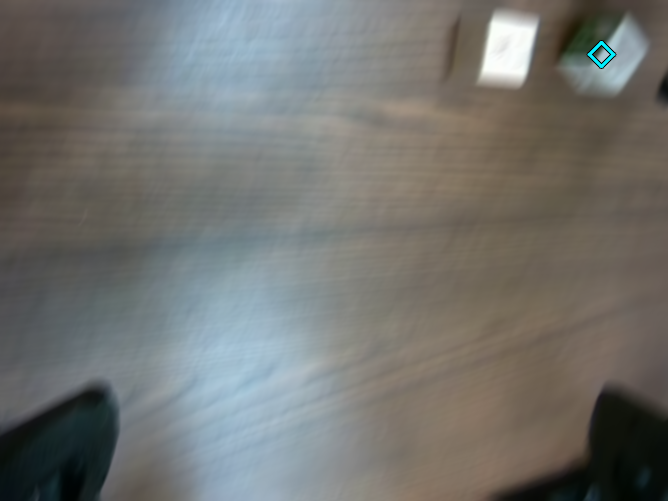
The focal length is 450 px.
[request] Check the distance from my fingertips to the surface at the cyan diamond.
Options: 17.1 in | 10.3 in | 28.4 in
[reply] 10.3 in
